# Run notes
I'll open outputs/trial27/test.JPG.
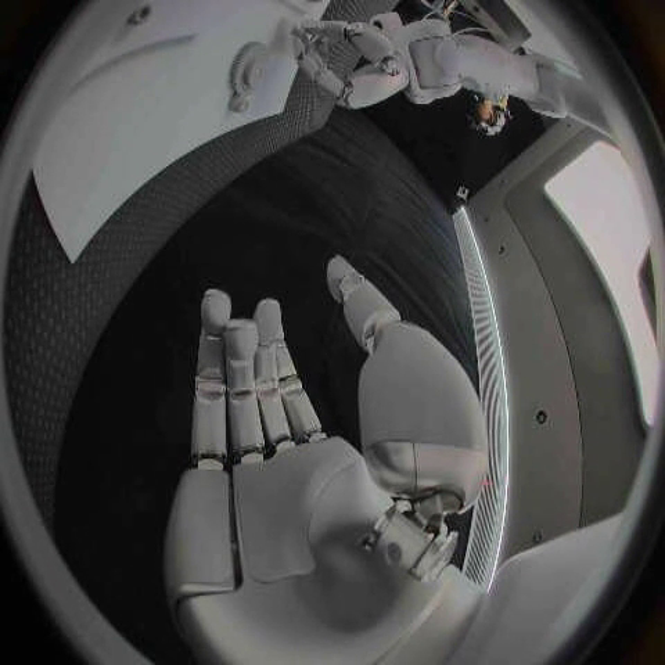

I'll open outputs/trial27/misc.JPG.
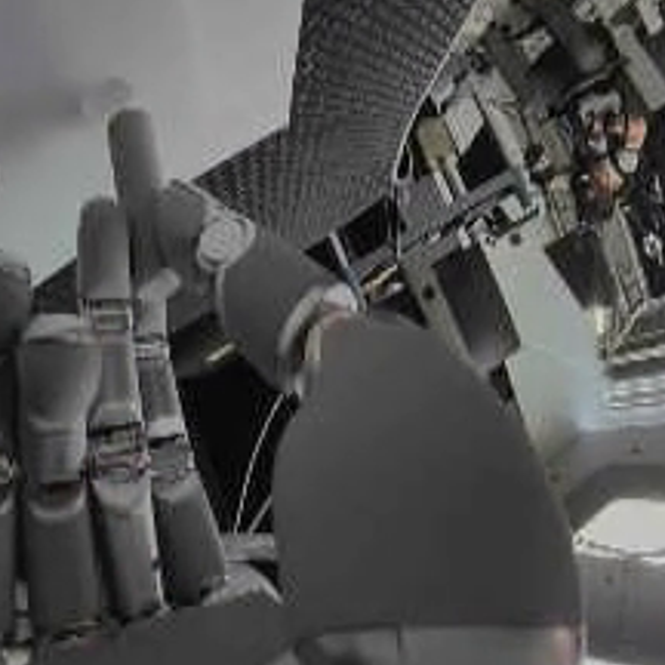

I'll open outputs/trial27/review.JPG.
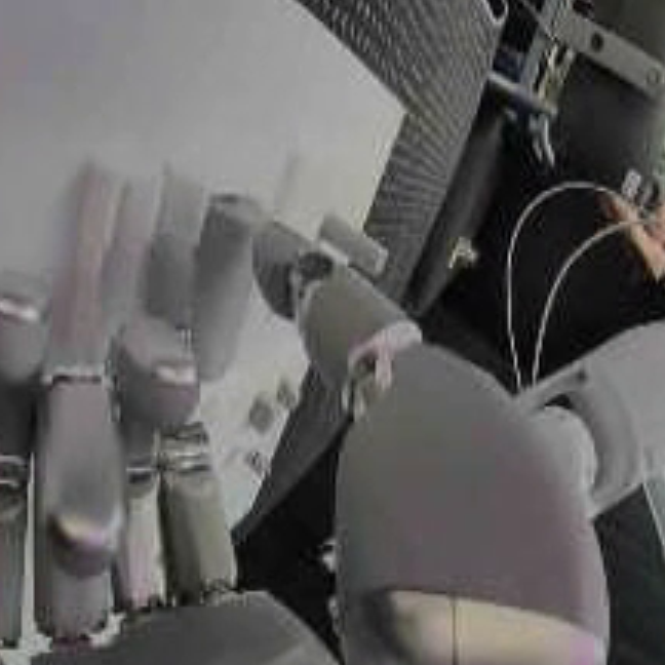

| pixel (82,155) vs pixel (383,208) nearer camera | pixel (82,155) |
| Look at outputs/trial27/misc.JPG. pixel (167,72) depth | 13.9 centimeters |
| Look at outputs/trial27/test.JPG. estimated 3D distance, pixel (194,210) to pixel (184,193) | 5.0 centimeters |
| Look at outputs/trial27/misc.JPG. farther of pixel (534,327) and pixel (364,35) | pixel (534,327) |
